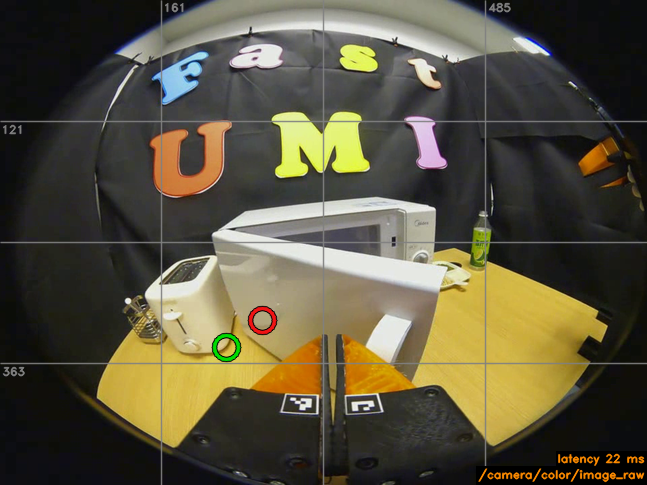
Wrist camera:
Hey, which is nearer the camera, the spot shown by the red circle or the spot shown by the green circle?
spot shown by the red circle
